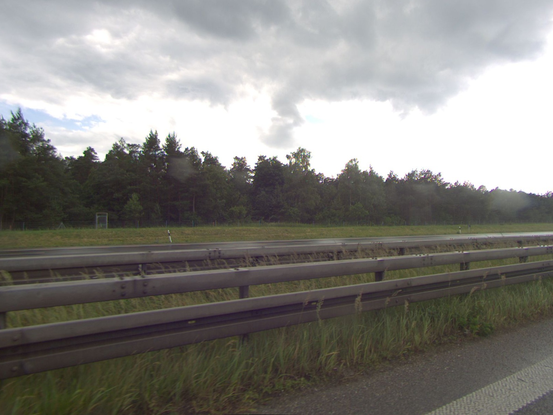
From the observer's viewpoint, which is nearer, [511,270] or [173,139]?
[511,270]

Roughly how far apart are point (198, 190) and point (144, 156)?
8.75 metres

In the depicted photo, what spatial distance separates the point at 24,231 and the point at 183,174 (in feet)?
74.6

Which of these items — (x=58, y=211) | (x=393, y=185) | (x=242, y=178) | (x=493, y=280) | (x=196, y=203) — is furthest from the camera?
(x=393, y=185)

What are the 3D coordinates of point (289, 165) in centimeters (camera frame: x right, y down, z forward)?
(241, -764, 6508)

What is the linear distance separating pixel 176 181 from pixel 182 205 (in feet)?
11.8

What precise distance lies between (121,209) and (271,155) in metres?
32.5

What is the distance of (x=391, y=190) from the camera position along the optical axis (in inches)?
3041

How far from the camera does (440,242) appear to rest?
8.71m

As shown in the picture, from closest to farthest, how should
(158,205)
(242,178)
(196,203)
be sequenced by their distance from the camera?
(158,205)
(196,203)
(242,178)

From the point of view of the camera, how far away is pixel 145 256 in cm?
506

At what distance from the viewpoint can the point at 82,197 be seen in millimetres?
70847

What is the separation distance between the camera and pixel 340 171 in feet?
231

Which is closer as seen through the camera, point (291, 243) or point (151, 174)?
point (291, 243)

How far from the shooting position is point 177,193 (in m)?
57.6

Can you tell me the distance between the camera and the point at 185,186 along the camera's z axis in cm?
4910

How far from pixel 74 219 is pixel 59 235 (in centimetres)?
1888

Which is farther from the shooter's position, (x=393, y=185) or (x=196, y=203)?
(x=393, y=185)

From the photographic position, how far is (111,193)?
156ft

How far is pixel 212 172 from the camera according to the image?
208 ft

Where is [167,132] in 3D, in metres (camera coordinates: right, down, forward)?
(-17.54, -11.53, 53.86)

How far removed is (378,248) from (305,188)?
5622 cm

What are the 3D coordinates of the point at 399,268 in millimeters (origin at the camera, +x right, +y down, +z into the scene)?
(1669, 796, 4703)
